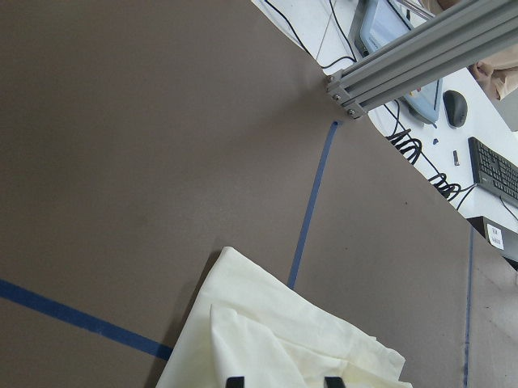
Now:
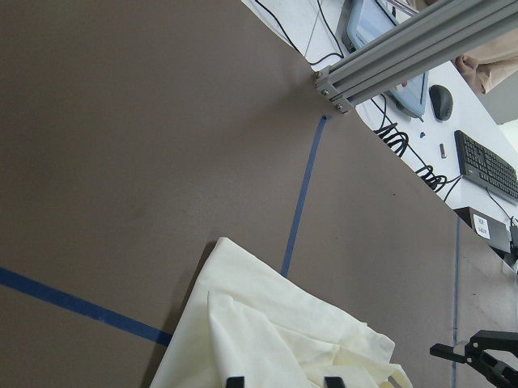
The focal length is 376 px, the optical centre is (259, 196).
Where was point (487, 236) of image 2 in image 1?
[501, 246]
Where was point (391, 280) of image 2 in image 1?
[401, 293]
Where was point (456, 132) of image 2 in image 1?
[469, 138]
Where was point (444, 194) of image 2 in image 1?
[457, 203]
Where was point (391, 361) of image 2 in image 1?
[400, 378]
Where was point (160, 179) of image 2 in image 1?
[164, 186]
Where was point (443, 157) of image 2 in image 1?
[457, 164]
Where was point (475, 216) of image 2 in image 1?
[489, 225]
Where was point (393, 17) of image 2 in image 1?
[408, 20]
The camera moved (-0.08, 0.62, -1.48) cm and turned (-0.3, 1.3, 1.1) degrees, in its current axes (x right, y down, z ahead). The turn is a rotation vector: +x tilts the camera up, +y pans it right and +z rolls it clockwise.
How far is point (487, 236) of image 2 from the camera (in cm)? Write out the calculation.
Match in image 1: (501, 246)
Lens distortion: small
Corrected for the turn = (501, 246) rotated by (0.3, -1.3, -1.1) degrees = (490, 239)
Shift in x = 490 - 487 = 3 px, too small to triangulate
Depth ≈ 92.6 cm
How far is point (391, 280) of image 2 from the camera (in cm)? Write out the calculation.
Match in image 1: (401, 293)
Lens distortion: small
Corrected for the turn = (401, 293) rotated by (0.3, -1.3, -1.1) degrees = (393, 287)
Shift in y = 287 - 280 = 7 px, too small to triangulate
Depth ≈ 55.5 cm
